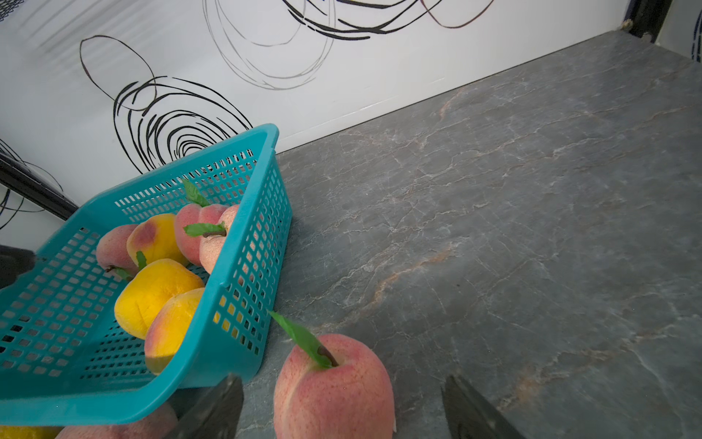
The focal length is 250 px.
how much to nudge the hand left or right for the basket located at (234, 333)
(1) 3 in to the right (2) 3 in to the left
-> (2)
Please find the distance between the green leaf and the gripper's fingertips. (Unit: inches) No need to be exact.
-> 2 in
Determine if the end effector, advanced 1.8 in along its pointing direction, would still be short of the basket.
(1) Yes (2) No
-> (1)
